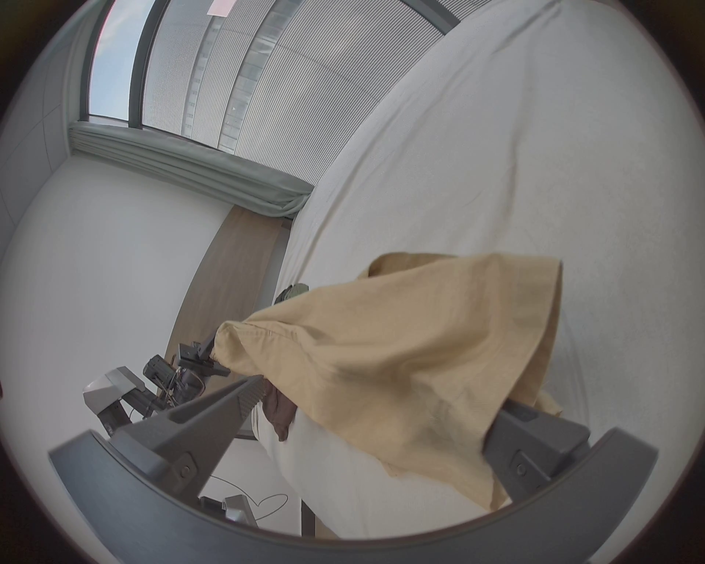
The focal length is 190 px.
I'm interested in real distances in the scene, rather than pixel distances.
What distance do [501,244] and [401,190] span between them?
21.3 cm

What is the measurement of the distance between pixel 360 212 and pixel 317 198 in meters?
0.665

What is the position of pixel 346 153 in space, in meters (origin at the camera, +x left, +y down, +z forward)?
(0.026, -0.630, 0.822)

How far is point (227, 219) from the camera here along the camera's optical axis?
1.123 meters

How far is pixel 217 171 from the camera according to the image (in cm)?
98.1

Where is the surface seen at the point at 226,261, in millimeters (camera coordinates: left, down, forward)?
(755, -127, 1018)

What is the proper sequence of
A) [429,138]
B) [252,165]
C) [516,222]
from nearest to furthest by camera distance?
1. [516,222]
2. [429,138]
3. [252,165]

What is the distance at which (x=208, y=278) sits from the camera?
3.023 ft

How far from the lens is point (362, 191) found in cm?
45.4

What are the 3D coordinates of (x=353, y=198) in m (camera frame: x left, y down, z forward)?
(-0.004, -0.230, 0.495)

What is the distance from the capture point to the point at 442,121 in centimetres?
25.9

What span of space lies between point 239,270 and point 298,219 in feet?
1.680

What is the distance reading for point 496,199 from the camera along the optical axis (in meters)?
0.154

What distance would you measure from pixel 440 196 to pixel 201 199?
160.1 cm

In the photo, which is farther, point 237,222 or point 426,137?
point 237,222

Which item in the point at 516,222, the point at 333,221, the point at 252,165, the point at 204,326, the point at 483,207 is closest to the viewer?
the point at 516,222

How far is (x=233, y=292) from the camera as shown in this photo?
97.3 cm

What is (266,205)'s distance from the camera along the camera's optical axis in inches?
46.93

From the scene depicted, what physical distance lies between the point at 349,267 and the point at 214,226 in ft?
3.990

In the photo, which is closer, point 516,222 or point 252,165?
point 516,222

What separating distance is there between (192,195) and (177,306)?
872 millimetres

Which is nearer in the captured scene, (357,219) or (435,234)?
(435,234)

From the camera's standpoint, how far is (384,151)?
426 millimetres
